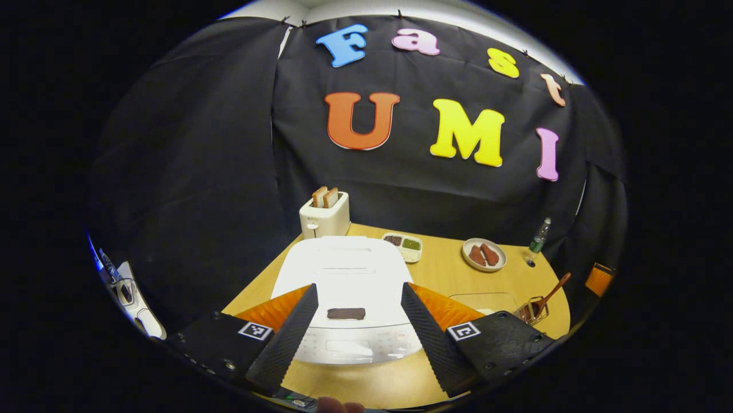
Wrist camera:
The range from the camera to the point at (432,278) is 18.8 inches.
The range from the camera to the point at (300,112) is 25.7 inches.
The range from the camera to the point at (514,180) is 24.0 inches.
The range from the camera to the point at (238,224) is 25.8 inches.
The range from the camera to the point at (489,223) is 28.4 inches.
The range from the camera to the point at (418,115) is 24.2 inches.
